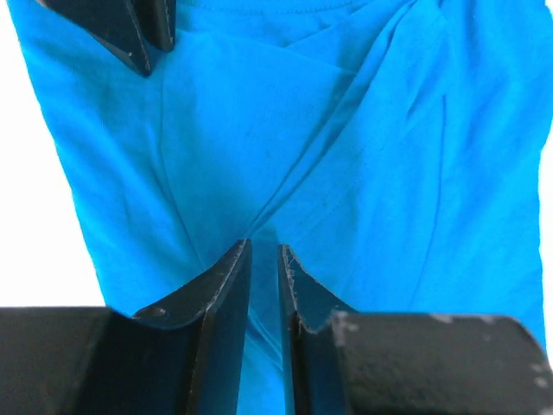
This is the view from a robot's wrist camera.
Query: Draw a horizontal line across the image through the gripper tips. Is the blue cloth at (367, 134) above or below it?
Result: Above
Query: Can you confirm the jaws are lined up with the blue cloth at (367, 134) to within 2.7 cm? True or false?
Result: False
